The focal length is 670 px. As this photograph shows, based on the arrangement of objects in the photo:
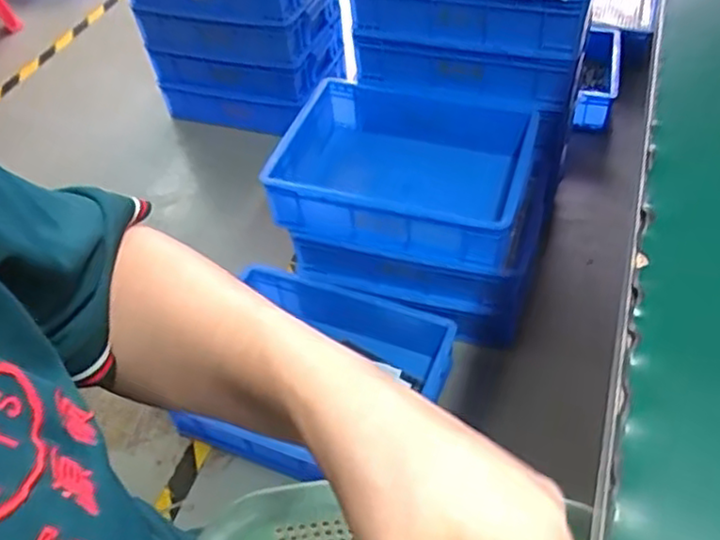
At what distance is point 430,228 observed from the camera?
3.312 feet

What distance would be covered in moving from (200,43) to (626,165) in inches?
39.57

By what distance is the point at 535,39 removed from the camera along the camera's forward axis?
41.42 inches

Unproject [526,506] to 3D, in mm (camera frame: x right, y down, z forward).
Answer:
(51, 72, 206)

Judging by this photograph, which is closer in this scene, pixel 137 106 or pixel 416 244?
pixel 416 244

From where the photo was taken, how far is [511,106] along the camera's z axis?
1141mm

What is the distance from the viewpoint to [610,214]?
1.315 m

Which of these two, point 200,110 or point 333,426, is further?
point 200,110

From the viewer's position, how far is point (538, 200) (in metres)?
1.195

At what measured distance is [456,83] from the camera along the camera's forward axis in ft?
3.791

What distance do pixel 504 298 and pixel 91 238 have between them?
867 mm

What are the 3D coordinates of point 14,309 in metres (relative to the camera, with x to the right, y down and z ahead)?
(-0.112, 0.012, 0.225)

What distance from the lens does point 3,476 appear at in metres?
0.186

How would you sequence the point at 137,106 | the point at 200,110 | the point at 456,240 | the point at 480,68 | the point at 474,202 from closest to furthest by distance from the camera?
the point at 456,240 < the point at 480,68 < the point at 474,202 < the point at 200,110 < the point at 137,106

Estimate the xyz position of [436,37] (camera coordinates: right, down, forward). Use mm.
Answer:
(130, -395, 1103)

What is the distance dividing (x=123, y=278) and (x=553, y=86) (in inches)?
37.55

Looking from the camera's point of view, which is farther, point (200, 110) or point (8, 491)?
point (200, 110)

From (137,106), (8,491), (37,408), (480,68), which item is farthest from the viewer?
(137,106)

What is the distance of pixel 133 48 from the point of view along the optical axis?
2165 millimetres

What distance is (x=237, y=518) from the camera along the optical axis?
0.351 metres

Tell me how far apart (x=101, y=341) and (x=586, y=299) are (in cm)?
108.8

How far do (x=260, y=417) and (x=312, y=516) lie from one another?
0.095 m
